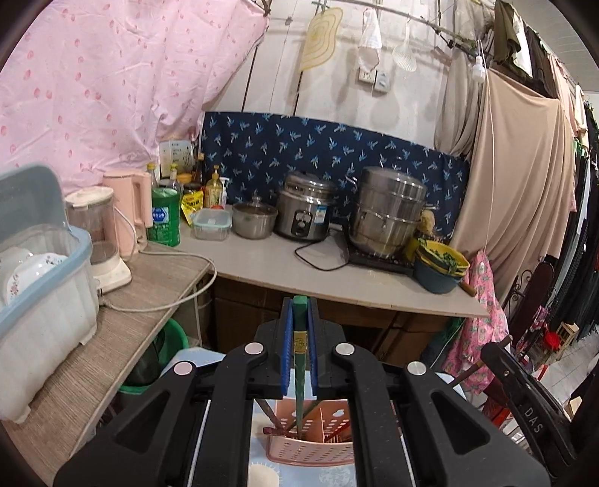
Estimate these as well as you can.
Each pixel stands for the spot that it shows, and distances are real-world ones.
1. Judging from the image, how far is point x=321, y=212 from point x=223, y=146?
646 millimetres
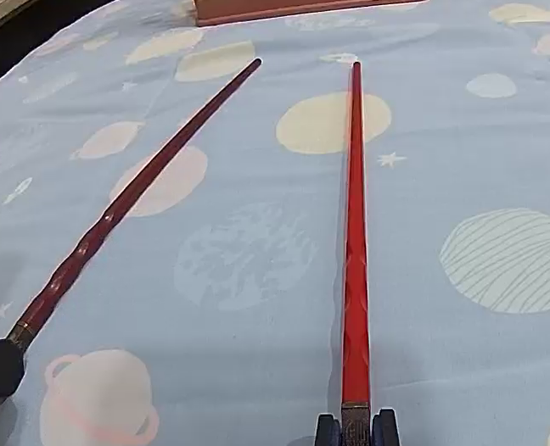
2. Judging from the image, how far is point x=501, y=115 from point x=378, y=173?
68 millimetres
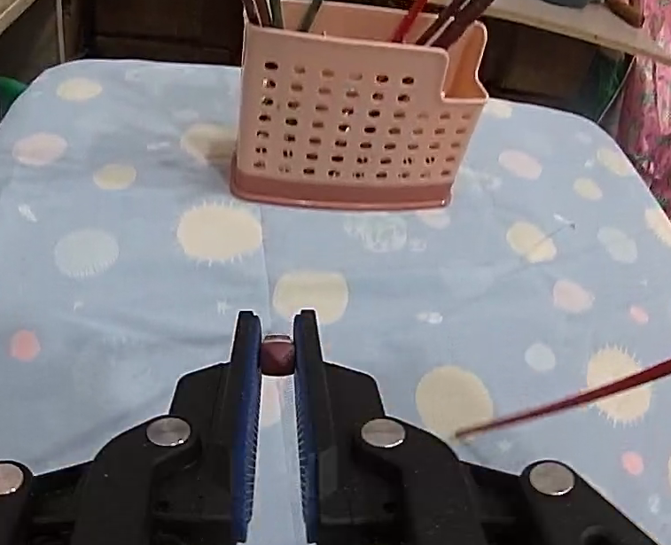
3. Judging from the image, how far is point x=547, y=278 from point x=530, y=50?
703 millimetres
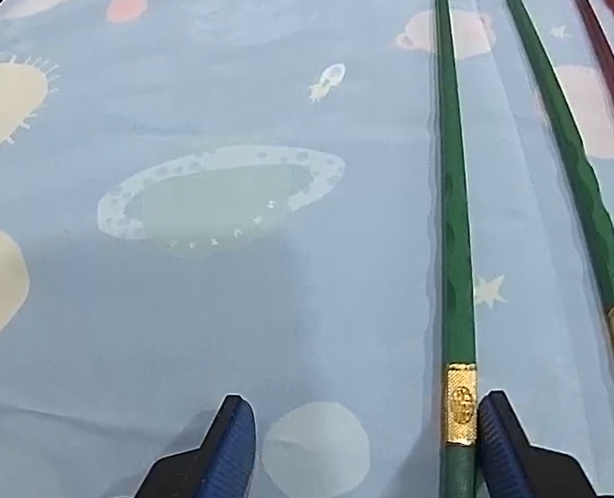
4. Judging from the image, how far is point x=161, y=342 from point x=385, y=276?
60 millimetres
